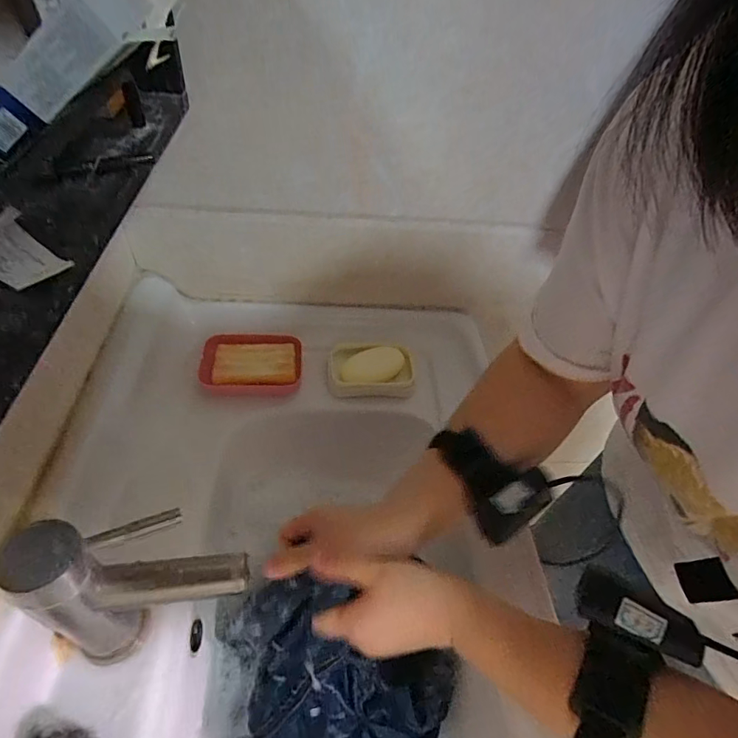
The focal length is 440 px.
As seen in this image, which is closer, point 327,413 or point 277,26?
point 277,26

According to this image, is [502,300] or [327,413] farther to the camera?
[502,300]

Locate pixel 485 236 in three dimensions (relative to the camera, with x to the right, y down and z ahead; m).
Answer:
(0.157, -0.178, 0.594)

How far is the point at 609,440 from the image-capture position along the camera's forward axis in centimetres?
58.3

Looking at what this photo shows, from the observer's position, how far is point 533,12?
410 millimetres

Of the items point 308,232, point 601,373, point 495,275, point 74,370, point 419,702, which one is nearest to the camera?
point 601,373

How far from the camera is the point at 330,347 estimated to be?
640mm

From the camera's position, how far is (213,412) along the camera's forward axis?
1.837ft

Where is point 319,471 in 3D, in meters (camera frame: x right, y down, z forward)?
(-0.066, 0.137, 0.592)

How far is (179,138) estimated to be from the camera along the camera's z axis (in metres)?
0.457

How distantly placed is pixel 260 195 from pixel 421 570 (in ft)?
1.452

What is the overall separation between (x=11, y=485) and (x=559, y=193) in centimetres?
65.2

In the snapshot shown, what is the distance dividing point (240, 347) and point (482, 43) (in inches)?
17.36

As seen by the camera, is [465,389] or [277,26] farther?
[465,389]

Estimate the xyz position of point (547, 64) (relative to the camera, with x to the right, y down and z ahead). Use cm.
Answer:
(17.8, -30.4, 44.3)

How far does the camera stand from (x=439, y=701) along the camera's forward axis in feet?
1.364

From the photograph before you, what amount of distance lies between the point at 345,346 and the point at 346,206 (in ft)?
0.623

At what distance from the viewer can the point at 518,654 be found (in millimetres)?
290

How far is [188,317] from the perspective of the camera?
2.104ft

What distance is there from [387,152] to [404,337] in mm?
246

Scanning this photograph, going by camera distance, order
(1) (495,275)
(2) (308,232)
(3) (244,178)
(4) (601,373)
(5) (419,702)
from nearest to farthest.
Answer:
(4) (601,373) → (5) (419,702) → (3) (244,178) → (2) (308,232) → (1) (495,275)

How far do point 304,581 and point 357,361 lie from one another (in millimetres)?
313

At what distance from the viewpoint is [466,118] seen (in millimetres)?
479
